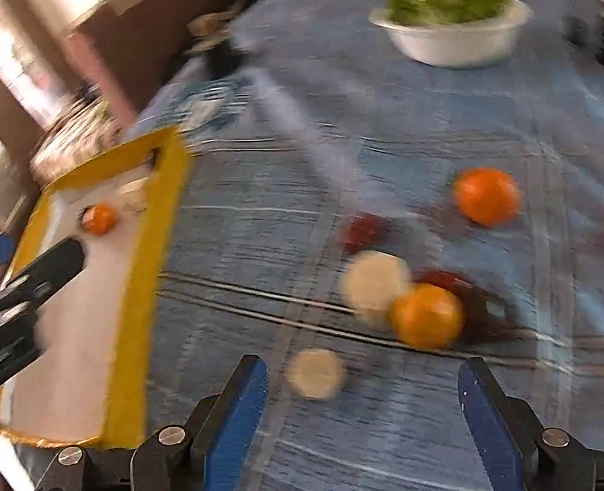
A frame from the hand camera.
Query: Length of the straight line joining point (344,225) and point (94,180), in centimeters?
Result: It's about 35.0 centimeters.
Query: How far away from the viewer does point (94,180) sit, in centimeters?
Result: It's roughly 42.4 centimeters from the lens.
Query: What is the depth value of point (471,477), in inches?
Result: Roughly 5.6 inches.
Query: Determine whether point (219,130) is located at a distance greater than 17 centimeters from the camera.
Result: yes
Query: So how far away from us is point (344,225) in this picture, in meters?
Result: Looks like 0.261 meters.
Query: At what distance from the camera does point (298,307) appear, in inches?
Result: 9.5 inches, roughly.
